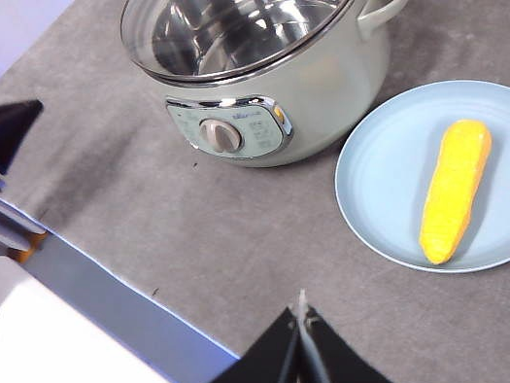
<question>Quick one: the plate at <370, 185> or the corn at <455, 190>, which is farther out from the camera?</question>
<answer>The plate.</answer>
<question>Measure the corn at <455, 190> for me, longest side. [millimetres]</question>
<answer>About 132 millimetres.</answer>
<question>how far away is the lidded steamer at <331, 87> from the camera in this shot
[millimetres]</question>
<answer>About 384 millimetres.</answer>
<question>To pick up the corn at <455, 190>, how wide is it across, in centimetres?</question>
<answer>About 4 centimetres.</answer>
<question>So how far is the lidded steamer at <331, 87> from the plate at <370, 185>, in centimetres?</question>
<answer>About 10 centimetres.</answer>
